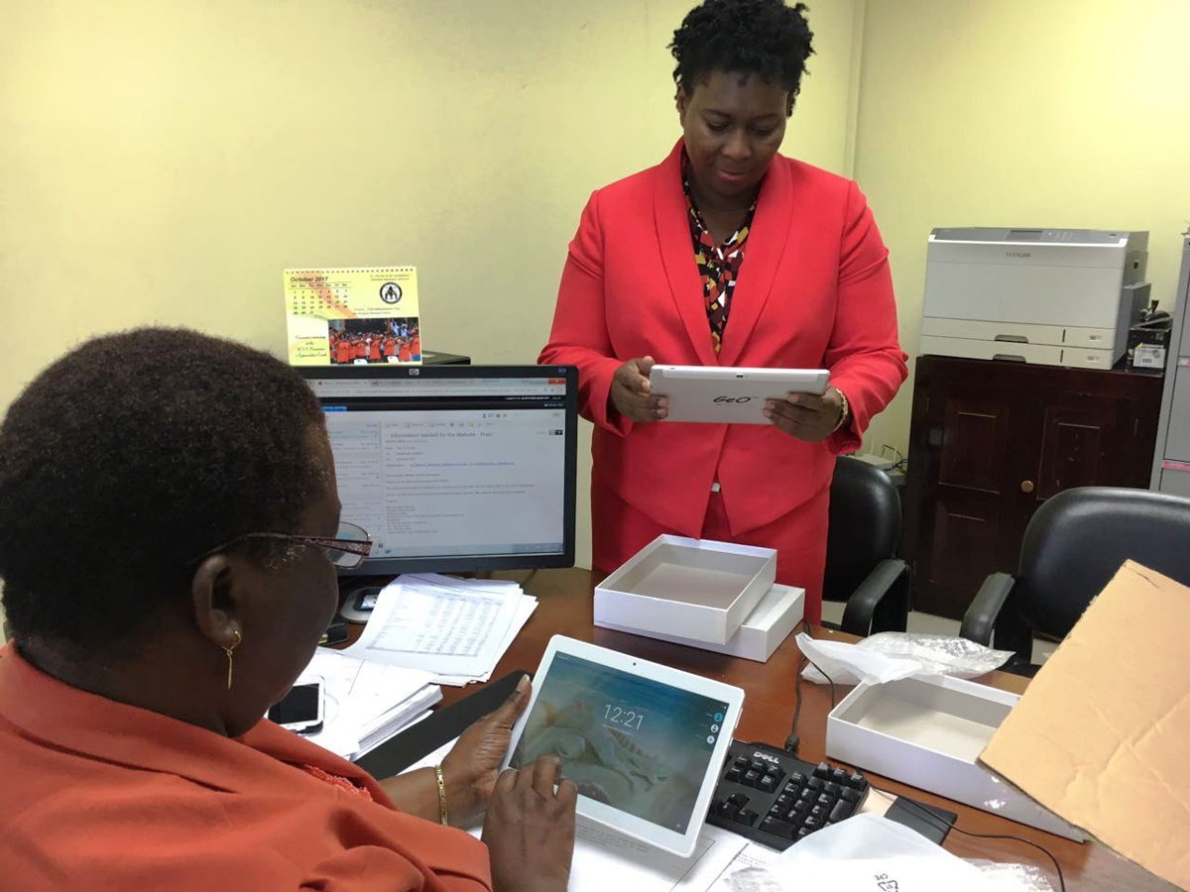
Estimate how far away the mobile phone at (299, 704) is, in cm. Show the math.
Edge pixels: (267, 712), (324, 712)
Actual size across the line of sight: about 6.9 cm
Size in the image = 324 - 267 = 57 px
Focal length: about 920 px
Distance = focal length * actual size / size in the image = 920 * 6.9 / 57 = 111.4 cm
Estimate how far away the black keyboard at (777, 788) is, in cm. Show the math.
Edge pixels: (722, 768), (859, 811)
Actual size across the line of sight: about 14.9 cm
Size in the image = sqrt((859 - 722)^2 + (811 - 768)^2) = 144 px
Distance = focal length * actual size / size in the image = 920 * 14.9 / 144 = 95.2 cm
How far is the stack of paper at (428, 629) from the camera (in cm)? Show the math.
Edge pixels: (343, 652), (536, 601)
Actual size across the line of sight: about 30.2 cm
Size in the image = sqrt((536 - 343)^2 + (652 - 601)^2) = 200 px
Distance = focal length * actual size / size in the image = 920 * 30.2 / 200 = 138.9 cm
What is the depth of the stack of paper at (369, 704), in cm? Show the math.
Edge pixels: (297, 681), (432, 681)
Actual size across the line of sight: about 17.2 cm
Size in the image = 432 - 297 = 135 px
Distance = focal length * actual size / size in the image = 920 * 17.2 / 135 = 117.2 cm
